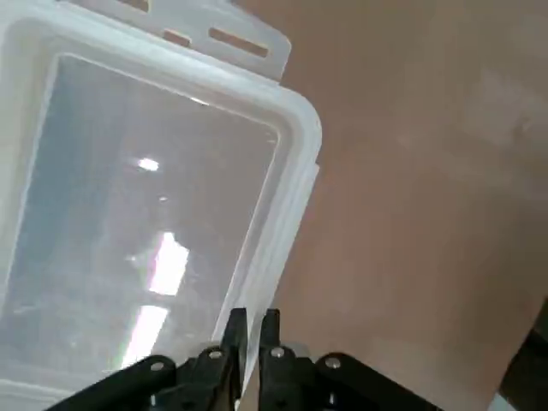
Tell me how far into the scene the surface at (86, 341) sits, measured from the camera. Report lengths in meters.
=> The surface at (86, 341) sits about 0.282 m away.
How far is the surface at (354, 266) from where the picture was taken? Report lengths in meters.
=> It's 0.333 m away.
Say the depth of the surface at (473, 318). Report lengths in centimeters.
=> The surface at (473, 318) sits about 39.0 cm away.
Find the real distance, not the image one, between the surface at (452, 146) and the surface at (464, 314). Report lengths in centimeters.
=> Roughly 20.1 cm.
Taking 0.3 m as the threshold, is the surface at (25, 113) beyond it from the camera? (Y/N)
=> N
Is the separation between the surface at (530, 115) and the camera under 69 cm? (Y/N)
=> Y
